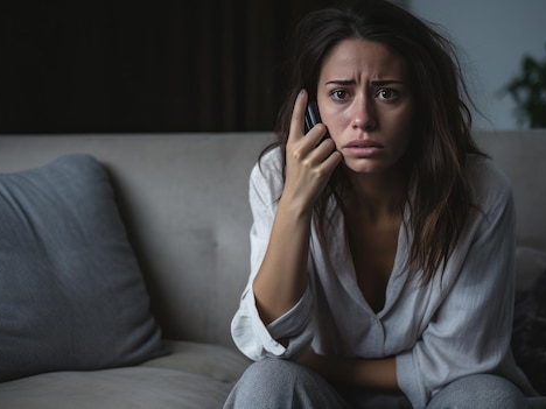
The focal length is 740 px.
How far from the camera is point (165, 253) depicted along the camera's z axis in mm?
1780

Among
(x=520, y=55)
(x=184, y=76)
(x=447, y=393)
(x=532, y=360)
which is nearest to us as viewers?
(x=447, y=393)

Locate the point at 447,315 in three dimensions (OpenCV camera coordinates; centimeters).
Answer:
(30, 19, 126)

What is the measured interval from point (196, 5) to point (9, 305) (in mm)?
1895

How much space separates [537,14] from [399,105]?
9.84ft

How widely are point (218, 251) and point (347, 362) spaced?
0.57 meters

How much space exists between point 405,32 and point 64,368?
91cm

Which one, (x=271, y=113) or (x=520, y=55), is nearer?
(x=271, y=113)

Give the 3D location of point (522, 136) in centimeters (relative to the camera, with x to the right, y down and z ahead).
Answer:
(61, -17, 183)

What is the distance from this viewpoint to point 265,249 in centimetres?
131

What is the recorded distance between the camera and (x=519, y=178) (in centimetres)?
180

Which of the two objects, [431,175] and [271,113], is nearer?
[431,175]

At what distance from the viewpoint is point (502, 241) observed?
1245 mm

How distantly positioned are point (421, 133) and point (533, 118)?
261cm

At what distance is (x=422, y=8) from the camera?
13.4 feet

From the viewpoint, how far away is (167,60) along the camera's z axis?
2.95m

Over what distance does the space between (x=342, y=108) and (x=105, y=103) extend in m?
1.76

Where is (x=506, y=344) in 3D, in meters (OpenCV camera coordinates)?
(0.39, 0.24, 1.25)

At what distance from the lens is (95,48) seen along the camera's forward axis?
2.71 metres

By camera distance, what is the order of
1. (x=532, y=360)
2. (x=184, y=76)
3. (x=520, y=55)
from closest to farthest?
(x=532, y=360)
(x=184, y=76)
(x=520, y=55)

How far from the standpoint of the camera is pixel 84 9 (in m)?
2.65

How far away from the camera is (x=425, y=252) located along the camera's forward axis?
125cm
